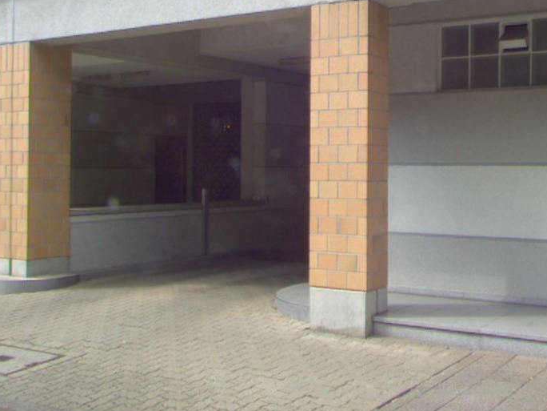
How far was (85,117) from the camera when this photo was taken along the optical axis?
51.8 feet

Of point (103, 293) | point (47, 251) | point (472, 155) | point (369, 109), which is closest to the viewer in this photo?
point (369, 109)

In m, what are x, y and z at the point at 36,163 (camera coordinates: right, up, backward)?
(-2.72, 0.48, -9.43)

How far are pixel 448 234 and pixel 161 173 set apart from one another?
10.9 meters

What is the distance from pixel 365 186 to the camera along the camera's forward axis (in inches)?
264

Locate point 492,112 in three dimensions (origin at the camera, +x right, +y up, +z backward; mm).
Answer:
(2100, 856, -7326)

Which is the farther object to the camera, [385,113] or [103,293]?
[103,293]

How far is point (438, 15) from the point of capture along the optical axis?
765 cm

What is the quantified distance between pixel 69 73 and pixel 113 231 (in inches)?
80.6

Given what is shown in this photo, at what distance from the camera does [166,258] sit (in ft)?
36.8

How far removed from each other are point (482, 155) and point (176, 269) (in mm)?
4940

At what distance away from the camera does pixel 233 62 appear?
12.2 meters

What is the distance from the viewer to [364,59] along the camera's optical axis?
6666mm

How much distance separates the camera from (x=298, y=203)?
1380cm

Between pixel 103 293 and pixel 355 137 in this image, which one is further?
pixel 103 293

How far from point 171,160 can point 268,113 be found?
5456 mm

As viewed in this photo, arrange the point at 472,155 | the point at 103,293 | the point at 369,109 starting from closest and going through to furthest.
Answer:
the point at 369,109 < the point at 472,155 < the point at 103,293

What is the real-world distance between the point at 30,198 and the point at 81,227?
83 cm

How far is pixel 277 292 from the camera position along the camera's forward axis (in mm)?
8728

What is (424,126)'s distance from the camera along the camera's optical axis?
25.5 feet

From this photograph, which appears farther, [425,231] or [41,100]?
[41,100]

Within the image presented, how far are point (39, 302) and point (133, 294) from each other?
101 centimetres

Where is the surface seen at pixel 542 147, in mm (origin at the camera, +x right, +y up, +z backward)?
(2501, 513, -7061)
